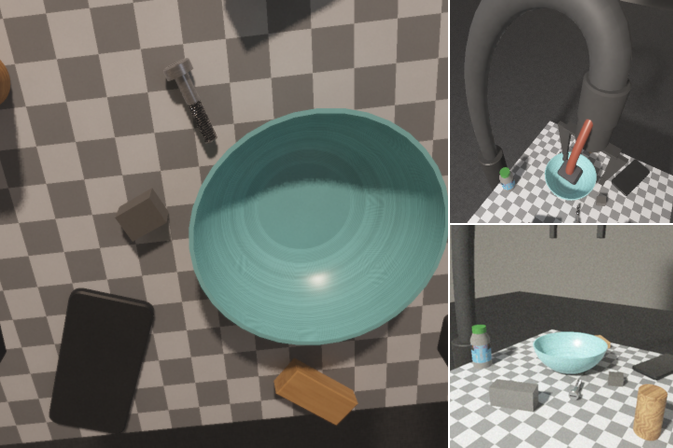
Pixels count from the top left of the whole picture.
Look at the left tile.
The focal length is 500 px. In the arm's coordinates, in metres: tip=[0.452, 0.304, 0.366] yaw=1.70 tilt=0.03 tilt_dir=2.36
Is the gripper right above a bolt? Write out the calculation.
Bolt: pixel (190, 96)
Where the gripper would land: (209, 93)
Error right in the picture ≈ -0.012 m
Error up in the picture ≈ 0.001 m
Picture right, in the arm's axes = (cos(yaw), sin(yaw)) = (cos(1.70), sin(1.70)) = (-0.129, 0.992)
Picture up, in the arm's axes = (-sin(yaw), cos(yaw)) = (-0.992, -0.129)
Move = error right · picture right + error up · picture up = -0.012 · (-0.129, 0.992) + 0.001 · (-0.992, -0.129) = (0.001, -0.012) m
Goal = tip + move = (0.452, 0.304) + (0.001, -0.012) = (0.453, 0.292) m
Distance to move = √(0.001² + (-0.012)²) = 0.012 m
Lined up (within 0.02 m)? 0.012 < 0.02, so yes
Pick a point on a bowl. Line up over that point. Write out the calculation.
Bowl: pixel (319, 225)
Where the gripper would land: (209, 93)
Error right in the picture ≈ 0.083 m
Error up in the picture ≈ -0.100 m
Picture right, in the arm's axes = (cos(yaw), sin(yaw)) = (cos(1.70), sin(1.70)) = (-0.129, 0.992)
Picture up, in the arm's axes = (-sin(yaw), cos(yaw)) = (-0.992, -0.129)
Move = error right · picture right + error up · picture up = 0.083 · (-0.129, 0.992) + (-0.100) · (-0.992, -0.129) = (0.088, 0.095) m
Goal = tip + move = (0.452, 0.304) + (0.088, 0.095) = (0.540, 0.399) m
Distance to move = √(0.088² + 0.095²) = 0.129 m
Already lined up (within 0.02 m)? 0.129 ≥ 0.02, so no
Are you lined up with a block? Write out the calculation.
Block: pixel (142, 215)
Where the gripper would land: (209, 93)
Error right in the picture ≈ -0.050 m
Error up in the picture ≈ -0.081 m
Picture right, in the arm's axes = (cos(yaw), sin(yaw)) = (cos(1.70), sin(1.70)) = (-0.129, 0.992)
Picture up, in the arm's axes = (-sin(yaw), cos(yaw)) = (-0.992, -0.129)
Move = error right · picture right + error up · picture up = -0.050 · (-0.129, 0.992) + (-0.081) · (-0.992, -0.129) = (0.087, -0.039) m
Goal = tip + move = (0.452, 0.304) + (0.087, -0.039) = (0.539, 0.265) m
Distance to move = √(0.087² + (-0.039)²) = 0.095 m
Lined up (within 0.02 m)? 0.095 ≥ 0.02, so no
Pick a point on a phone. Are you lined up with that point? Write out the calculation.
Phone: pixel (100, 359)
Where the gripper would land: (209, 93)
Error right in the picture ≈ -0.096 m
Error up in the picture ≈ -0.219 m
Picture right, in the arm's axes = (cos(yaw), sin(yaw)) = (cos(1.70), sin(1.70)) = (-0.129, 0.992)
Picture up, in the arm's axes = (-sin(yaw), cos(yaw)) = (-0.992, -0.129)
Move = error right · picture right + error up · picture up = -0.096 · (-0.129, 0.992) + (-0.219) · (-0.992, -0.129) = (0.230, -0.067) m
Goal = tip + move = (0.452, 0.304) + (0.230, -0.067) = (0.682, 0.237) m
Distance to move = √(0.230² + (-0.067)²) = 0.240 m
Lined up (within 0.02 m)? 0.240 ≥ 0.02, so no
